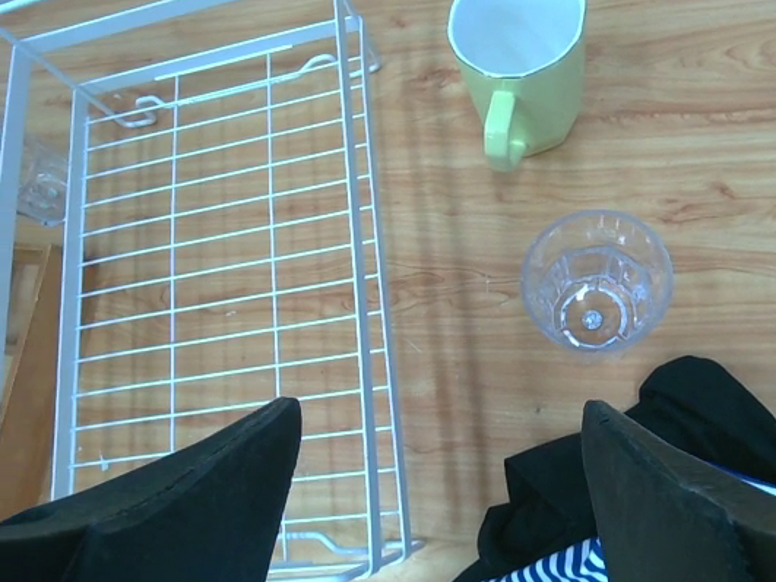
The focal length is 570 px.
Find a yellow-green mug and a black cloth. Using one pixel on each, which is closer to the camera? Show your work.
Yellow-green mug: at (518, 43), depth ~ 38.1 cm
Black cloth: at (693, 402), depth ~ 33.5 cm
Compare the depths: 33.5 < 38.1
Closer to the camera: black cloth
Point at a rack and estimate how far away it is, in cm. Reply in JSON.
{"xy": [225, 291], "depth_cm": 47.0}
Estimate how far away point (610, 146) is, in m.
0.427
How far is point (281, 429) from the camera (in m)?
0.135
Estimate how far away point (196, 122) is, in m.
0.516
